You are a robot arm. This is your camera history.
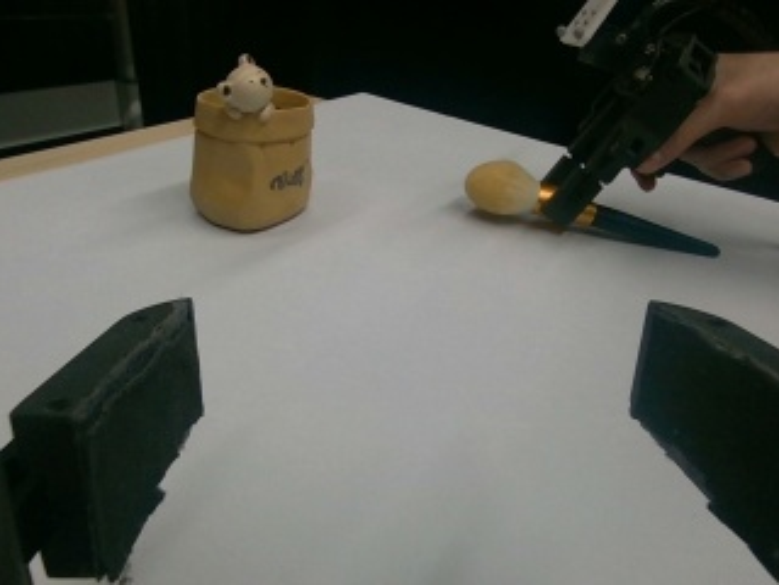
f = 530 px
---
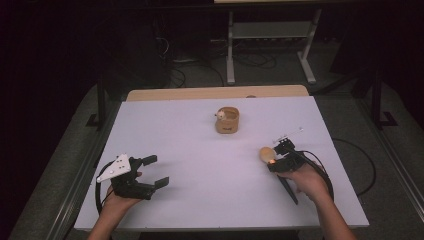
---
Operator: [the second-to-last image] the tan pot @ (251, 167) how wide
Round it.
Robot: Around 8 centimetres.
